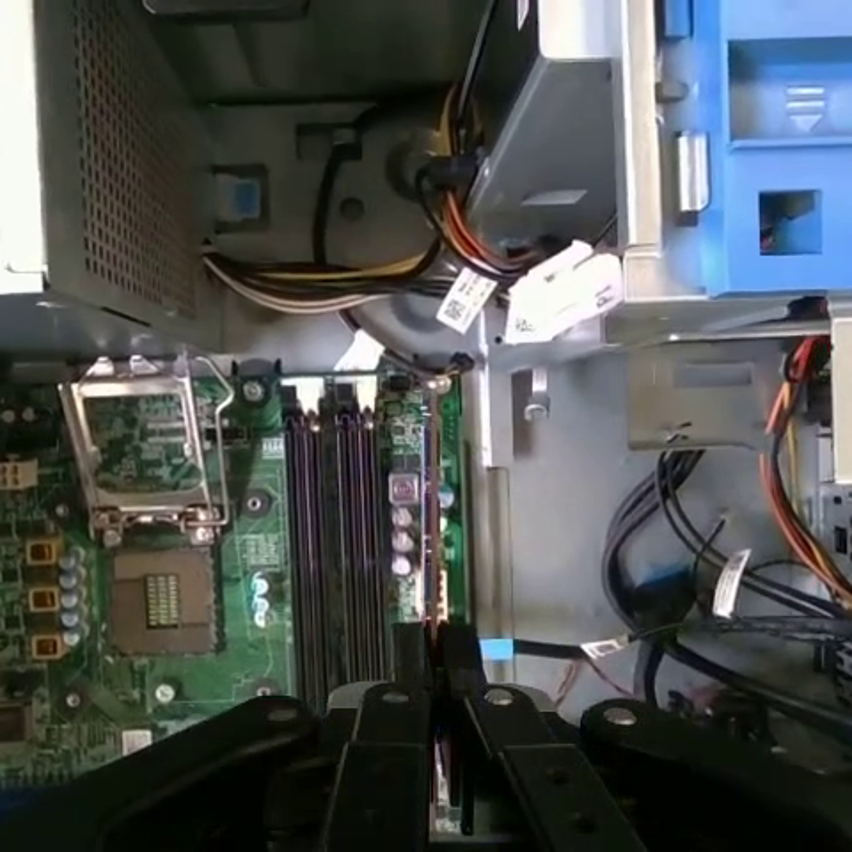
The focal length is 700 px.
How wide should I open the fingers to get around the CPU socket at pixel (165, 606)? I need it in centimeters. Reply in plain English.
Answer:
Probably around 4.0 centimetres.
What is the distance between the camera and the ram at pixel (425, 517)? I need it in centimeters. Reply in plain English.
Answer:
I'd say 26.0 centimetres.
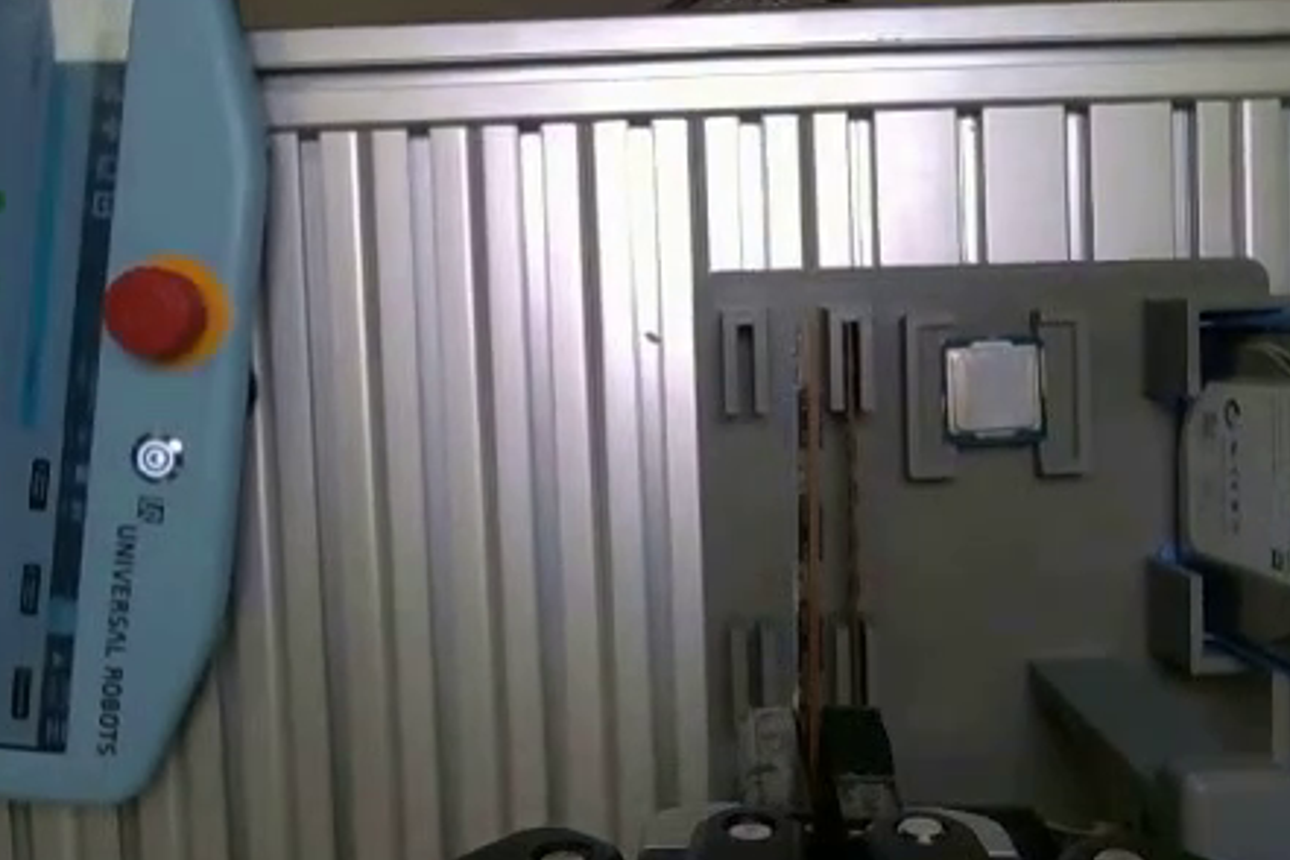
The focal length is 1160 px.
How wide should I open the fingers to get around the CPU chip at pixel (993, 393)? I need it in centimeters. Reply in plain English.
Answer:
Probably around 3.4 centimetres.
What is the distance between the camera and the grey holder at pixel (943, 612)? I need it in centimeters. Reply in plain English.
Answer:
I'd say 41.8 centimetres.
